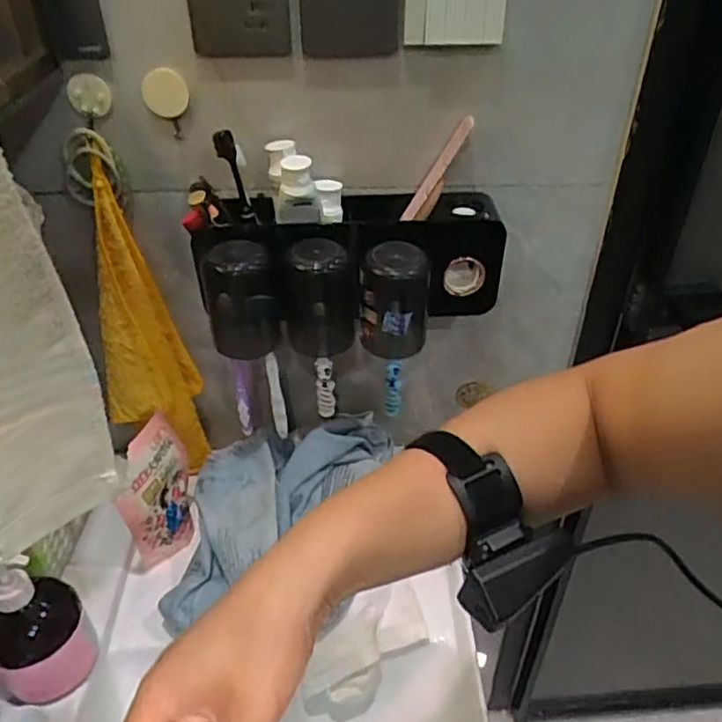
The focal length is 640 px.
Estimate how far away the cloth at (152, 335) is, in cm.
73.2
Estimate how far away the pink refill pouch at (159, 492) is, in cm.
71.9
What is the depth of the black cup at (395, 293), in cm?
61.7
